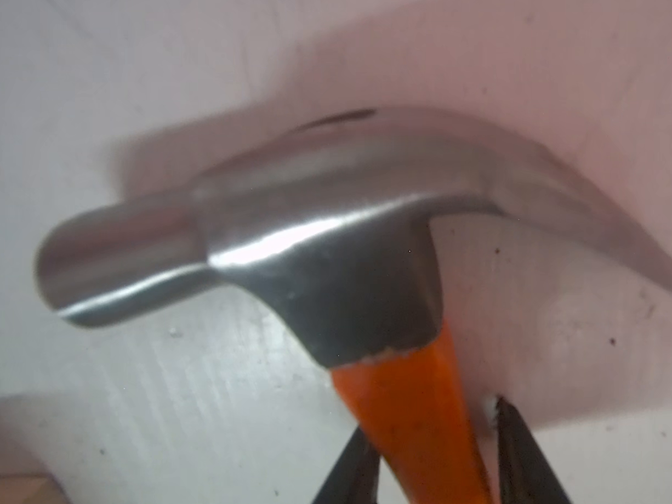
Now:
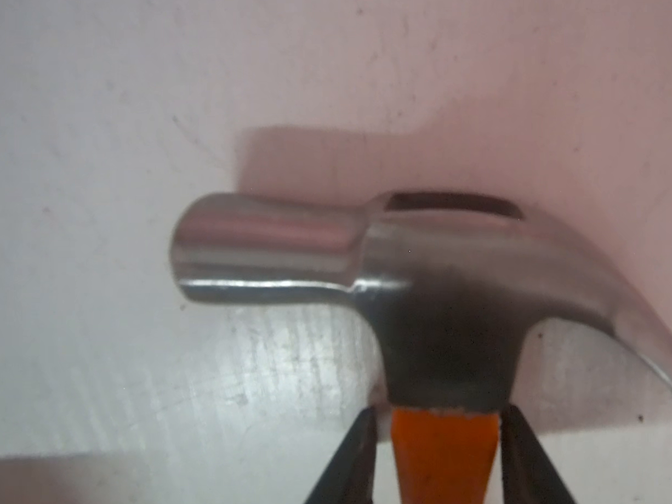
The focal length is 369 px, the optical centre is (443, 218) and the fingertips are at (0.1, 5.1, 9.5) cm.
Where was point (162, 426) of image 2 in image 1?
[96, 364]
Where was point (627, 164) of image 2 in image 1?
[589, 42]
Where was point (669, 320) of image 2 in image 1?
[647, 227]
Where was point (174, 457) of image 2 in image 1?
[115, 395]
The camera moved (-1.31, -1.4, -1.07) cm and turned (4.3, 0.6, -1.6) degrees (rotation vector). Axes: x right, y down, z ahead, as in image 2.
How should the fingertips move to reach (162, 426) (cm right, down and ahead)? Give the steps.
Match in image 1: (96, 364)
Lens distortion: small
With the camera's turn undone = (96, 364) rotated by (-4.3, -0.6, 1.6) degrees = (73, 388)
Disparity in x = 73 - 162 = -89 px
Pixels from centre = 73 - 443 = -370 px
Depth = (focal length * move right - pixels from centre * move ahead) / disparity = (369 * (-1.31) - (-370) * (-1.07)) / (-89) = (-483.39 - 395.9) / (-89) = -879.29 / (-89) = 9.9 cm
Right of the camera ~ -7.5 cm
Down from the camera ~ 5.2 cm
Offset = (right, down, depth) - fingertips = (-7.5, 5.2, 9.9) - (0.1, 5.1, 9.5) = (-7.6, 0.1, 0.4) cm
Between the fingers? no
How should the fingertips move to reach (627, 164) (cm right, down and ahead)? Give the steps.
Match in image 1: (589, 42)
Lens distortion: small
With the camera's turn undone = (589, 42) rotated by (-4.3, -0.6, 1.6) degrees = (584, 79)
Disparity in y = 79 - 164 = -85 px
Pixels from centre = 79 - 218 = -139 px
Depth = (focal length * move down - pixels from centre * move ahead) / disparity = (369 * (-1.4) - (-139) * (-1.07)) / (-85) = (-516.6 - 148.73) / (-85) = -665.33 / (-85) = 7.8 cm
Right of the camera = (x - centre x) * depth / focal length = (627 - 443) * 7.8 / 369 = 3.9 cm
Down from the camera = (y - centre y) * depth / focal length = (164 - 218) * 7.8 / 369 = -1.1 cm
Offset = (right, down, depth) - fingertips = (3.9, -1.1, 7.8) - (0.1, 5.1, 9.5) = (3.8, -6.2, -1.7) cm
Between the fingers? no
